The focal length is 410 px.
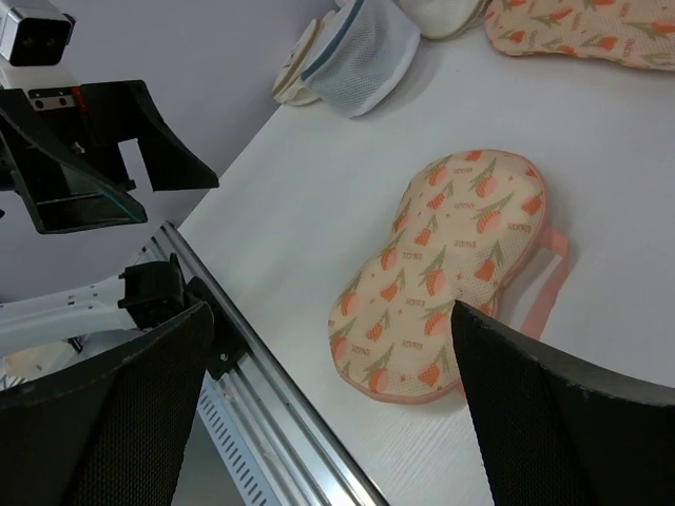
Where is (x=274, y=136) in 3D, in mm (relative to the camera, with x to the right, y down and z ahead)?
(-117, -226, 793)

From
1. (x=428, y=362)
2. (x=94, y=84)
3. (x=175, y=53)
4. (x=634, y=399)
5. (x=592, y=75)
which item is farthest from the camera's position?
(x=175, y=53)

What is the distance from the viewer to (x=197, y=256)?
0.75m

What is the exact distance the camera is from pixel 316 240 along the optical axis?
0.61 meters

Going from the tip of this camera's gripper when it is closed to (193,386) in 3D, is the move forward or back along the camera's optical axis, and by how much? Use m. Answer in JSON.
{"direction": "back", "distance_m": 0.021}

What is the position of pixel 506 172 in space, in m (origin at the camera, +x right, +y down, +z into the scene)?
(0.187, -0.089, 0.448)

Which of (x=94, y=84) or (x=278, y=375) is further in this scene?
(x=278, y=375)

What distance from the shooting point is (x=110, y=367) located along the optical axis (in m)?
0.09

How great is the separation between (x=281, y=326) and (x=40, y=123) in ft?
1.24

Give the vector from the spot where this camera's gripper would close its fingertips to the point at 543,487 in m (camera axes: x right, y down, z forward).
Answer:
(0.045, 0.028, -0.064)

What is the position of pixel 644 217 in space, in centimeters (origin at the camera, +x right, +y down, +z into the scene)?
(30.5, -3.6, 40.2)

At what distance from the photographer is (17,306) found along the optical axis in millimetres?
526

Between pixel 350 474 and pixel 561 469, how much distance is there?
16.22 inches

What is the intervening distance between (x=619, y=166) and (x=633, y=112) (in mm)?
72

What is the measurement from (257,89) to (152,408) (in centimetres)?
85.4

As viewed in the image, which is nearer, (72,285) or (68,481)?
(68,481)

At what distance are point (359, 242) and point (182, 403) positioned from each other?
46.2cm

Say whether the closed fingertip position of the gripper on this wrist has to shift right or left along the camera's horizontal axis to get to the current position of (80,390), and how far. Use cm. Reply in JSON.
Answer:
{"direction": "left", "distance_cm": 4.5}

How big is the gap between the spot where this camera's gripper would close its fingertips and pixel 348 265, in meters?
0.42

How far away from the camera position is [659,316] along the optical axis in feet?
1.19

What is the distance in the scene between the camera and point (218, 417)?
56.3cm

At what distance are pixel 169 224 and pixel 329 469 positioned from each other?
23.91 inches

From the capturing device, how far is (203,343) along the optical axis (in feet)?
0.45

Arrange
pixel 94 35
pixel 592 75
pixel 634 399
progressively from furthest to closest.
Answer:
pixel 94 35 → pixel 592 75 → pixel 634 399

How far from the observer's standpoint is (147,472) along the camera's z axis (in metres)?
0.10

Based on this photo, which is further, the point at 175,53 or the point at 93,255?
the point at 93,255

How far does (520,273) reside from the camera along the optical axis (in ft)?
1.45
